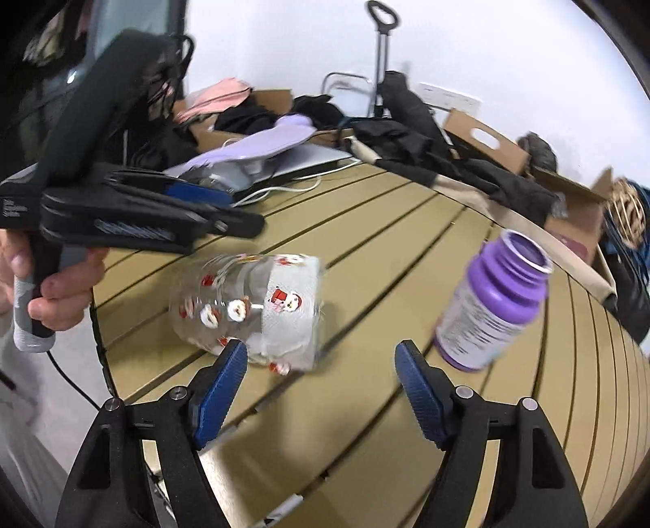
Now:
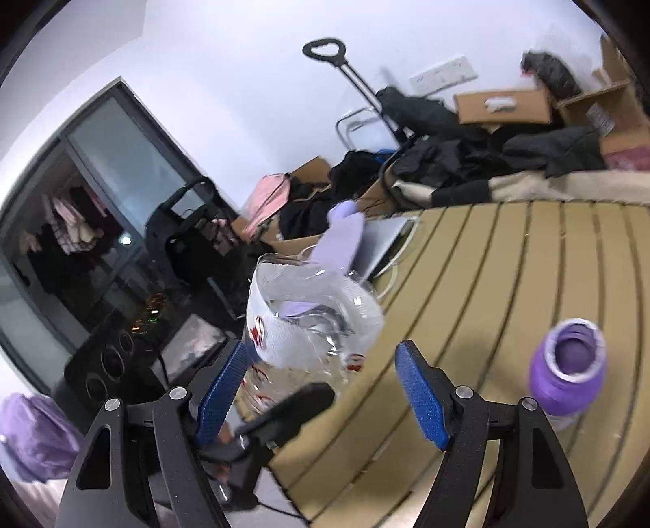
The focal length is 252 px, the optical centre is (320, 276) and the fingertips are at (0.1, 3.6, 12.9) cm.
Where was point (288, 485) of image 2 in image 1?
[107, 345]
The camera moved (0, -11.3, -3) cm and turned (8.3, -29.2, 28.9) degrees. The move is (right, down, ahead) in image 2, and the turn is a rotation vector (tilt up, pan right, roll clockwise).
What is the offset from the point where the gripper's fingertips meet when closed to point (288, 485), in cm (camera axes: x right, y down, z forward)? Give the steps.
In image 1: (107, 345)
Lens distortion: too large to triangulate
Depth ≈ 22.2 cm
Right of the camera ≈ -3.9 cm
Down from the camera ≈ 25.2 cm
From the fingertips = (right, down, depth) - fingertips = (-3.9, 25.2, 22.2) - (0.1, 3.6, 12.9) = (-4.0, 21.6, 9.3) cm
Would closing now pinch that exact spot? no
